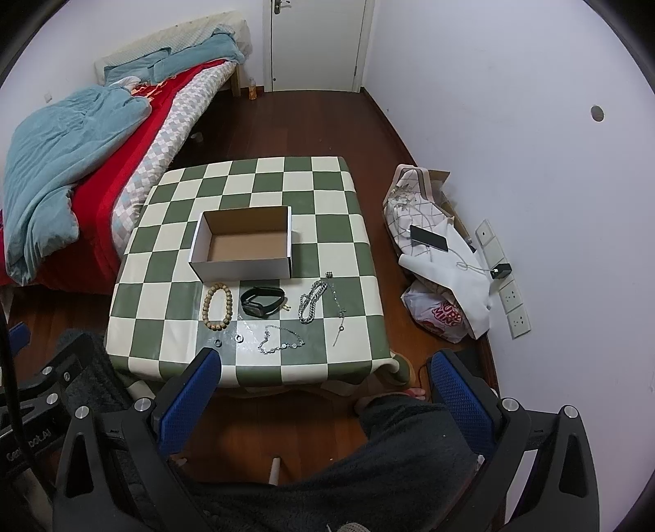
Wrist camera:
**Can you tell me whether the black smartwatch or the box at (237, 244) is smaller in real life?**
black smartwatch

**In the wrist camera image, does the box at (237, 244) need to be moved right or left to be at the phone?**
right

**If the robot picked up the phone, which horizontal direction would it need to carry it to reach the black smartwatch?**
left

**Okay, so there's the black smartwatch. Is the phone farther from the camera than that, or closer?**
farther

